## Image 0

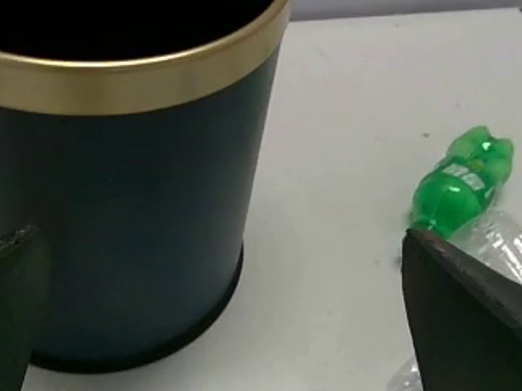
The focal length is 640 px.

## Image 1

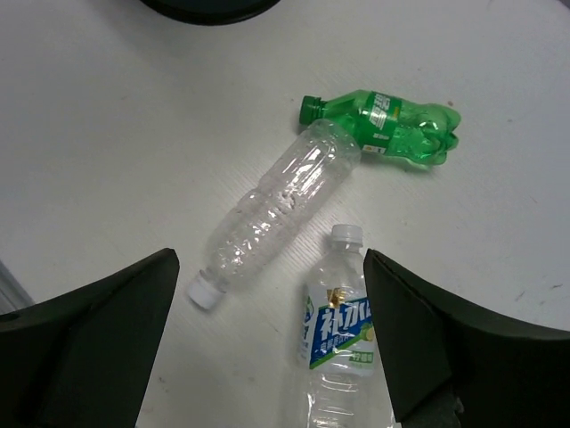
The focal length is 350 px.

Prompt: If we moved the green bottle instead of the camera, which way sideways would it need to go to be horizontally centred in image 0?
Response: left

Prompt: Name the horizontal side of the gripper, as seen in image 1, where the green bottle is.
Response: right

